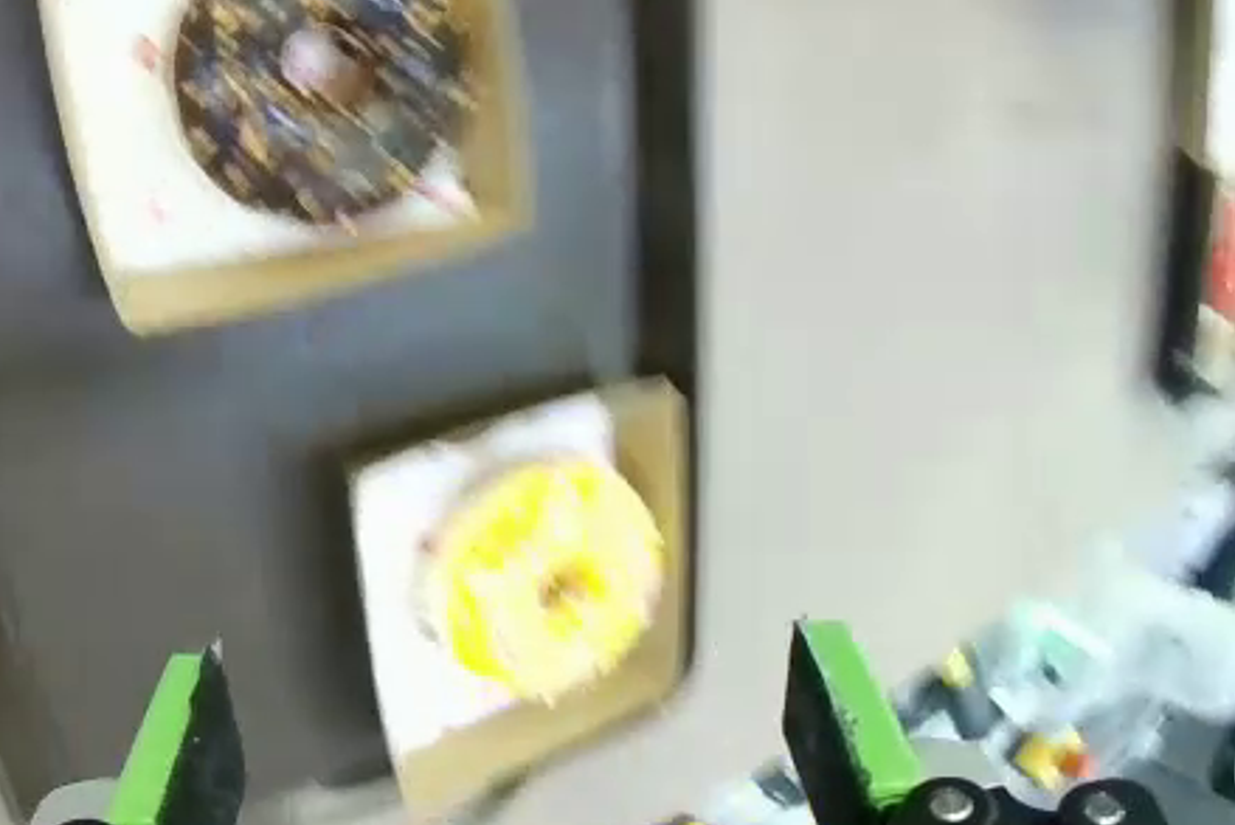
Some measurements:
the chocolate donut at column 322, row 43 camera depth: 27 cm
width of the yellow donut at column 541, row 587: 9 cm
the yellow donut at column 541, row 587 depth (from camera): 36 cm
